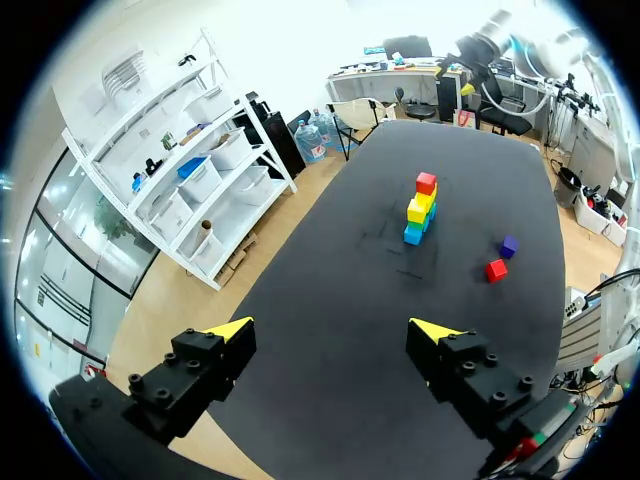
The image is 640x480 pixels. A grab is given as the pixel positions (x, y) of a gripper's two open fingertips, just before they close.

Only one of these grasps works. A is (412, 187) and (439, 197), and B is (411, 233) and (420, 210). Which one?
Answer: A

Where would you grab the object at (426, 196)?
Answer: [[406, 189], [440, 203]]

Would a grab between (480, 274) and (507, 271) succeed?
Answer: Yes

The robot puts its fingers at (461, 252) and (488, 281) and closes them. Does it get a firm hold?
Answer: No

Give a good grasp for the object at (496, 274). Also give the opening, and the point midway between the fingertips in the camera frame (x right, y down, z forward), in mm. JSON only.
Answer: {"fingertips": [[480, 279], [510, 272]], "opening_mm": 75, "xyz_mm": [311, 60, 301]}

